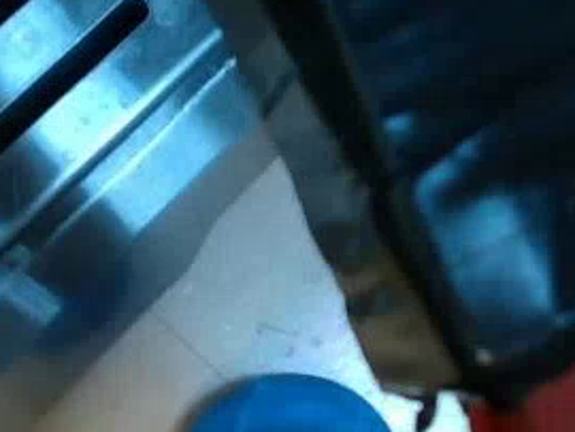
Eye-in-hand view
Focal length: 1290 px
Seen from the camera, the handle at (546, 143) lies at a depth of 0.095 metres.
Of the two, the spot at (458, 64) and the spot at (84, 356), the one nearest the camera is the spot at (458, 64).
Along the camera's viewing axis, the spot at (367, 273) is 0.101 metres out.
The range from the camera to the spot at (5, 386) is 0.228 metres.
Relative to the camera, the spot at (156, 177) sits at a depth of 0.229 metres.
The photo places the spot at (520, 311) at a depth of 0.092 metres.
The z-distance from the camera to the spot at (130, 30) is 0.230 metres.
